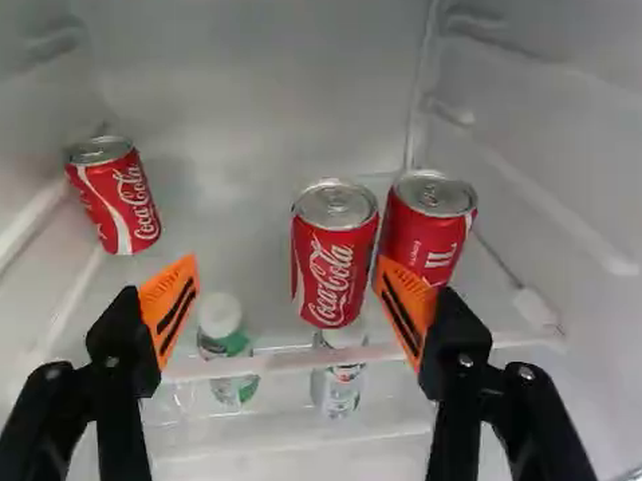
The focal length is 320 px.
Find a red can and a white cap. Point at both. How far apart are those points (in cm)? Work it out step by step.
Red can: at (331, 256), depth ≈ 19.9 cm
White cap: at (219, 314), depth ≈ 30.4 cm
Difference in the image plane ≈ 11.6 cm
Depth difference = 30.4 − 19.9 = 10.5 cm
Total distance = √(difference in the image plane² + depth difference²) = √(11.6² + 10.5²) = 15.6 cm
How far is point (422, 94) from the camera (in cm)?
39.2
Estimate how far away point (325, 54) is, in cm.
36.5
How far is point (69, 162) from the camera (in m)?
0.259
